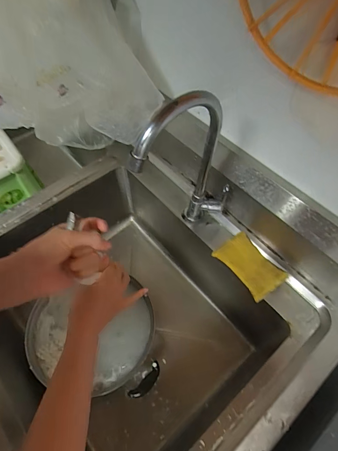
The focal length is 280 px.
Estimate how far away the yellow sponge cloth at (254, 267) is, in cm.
51.1
